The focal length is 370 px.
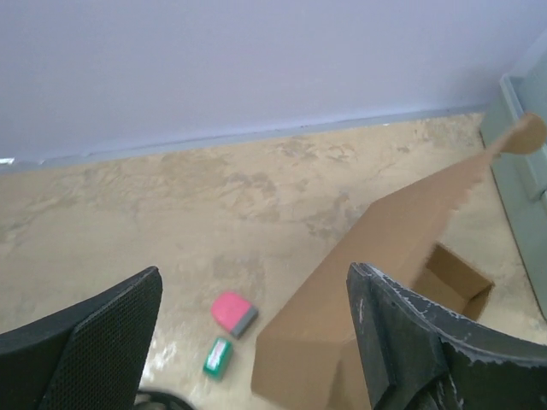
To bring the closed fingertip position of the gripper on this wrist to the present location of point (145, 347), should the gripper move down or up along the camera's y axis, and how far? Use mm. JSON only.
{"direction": "down", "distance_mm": 22}

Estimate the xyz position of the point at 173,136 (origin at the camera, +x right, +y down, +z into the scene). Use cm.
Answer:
(-17.9, -12.3, 66.0)

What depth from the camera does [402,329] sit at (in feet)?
0.295

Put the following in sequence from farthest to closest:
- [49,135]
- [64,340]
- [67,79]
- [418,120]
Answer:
1. [418,120]
2. [49,135]
3. [67,79]
4. [64,340]

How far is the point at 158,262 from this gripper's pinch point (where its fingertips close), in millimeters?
406

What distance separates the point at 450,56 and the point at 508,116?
6.07 inches

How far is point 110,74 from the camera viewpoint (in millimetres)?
542

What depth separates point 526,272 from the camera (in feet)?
1.781

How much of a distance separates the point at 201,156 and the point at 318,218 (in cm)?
22.8

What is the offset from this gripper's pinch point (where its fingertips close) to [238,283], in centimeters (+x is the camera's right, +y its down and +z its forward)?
(-4.4, 8.3, 36.1)

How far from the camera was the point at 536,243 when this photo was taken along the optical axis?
20.28 inches

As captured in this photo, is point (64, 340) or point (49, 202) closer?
point (64, 340)

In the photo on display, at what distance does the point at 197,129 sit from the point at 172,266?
0.866 ft

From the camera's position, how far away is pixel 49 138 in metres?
0.605

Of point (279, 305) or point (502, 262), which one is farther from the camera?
point (502, 262)

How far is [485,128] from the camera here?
692 mm

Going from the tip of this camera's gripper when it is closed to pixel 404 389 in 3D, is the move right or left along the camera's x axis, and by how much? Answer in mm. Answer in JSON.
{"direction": "right", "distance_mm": 37}

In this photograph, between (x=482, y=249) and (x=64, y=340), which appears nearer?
(x=64, y=340)

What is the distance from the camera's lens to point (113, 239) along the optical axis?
1.758ft

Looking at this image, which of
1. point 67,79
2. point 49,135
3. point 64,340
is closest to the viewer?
point 64,340

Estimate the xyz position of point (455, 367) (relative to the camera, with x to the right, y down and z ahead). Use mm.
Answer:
(32, 29, 64)

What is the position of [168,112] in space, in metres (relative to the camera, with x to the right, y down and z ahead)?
(-0.175, -0.155, 0.618)

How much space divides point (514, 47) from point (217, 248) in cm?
66.6

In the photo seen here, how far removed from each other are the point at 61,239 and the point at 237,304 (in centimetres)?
27.8

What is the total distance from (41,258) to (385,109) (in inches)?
25.50

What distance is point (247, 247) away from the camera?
1.777 ft

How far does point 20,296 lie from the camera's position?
481 millimetres
